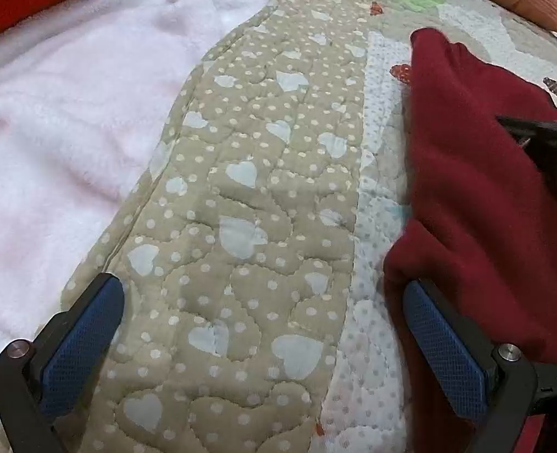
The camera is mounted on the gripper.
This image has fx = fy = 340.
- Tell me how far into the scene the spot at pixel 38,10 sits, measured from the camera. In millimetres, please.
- 164 mm
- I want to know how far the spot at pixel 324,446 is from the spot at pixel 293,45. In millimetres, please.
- 204 mm
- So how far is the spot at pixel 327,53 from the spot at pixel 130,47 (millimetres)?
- 127 mm
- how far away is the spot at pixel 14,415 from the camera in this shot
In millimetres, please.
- 44 mm
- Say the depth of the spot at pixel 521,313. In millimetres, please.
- 97 mm
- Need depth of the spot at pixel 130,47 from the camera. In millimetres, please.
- 181 mm
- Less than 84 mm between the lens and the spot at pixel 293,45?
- Nope
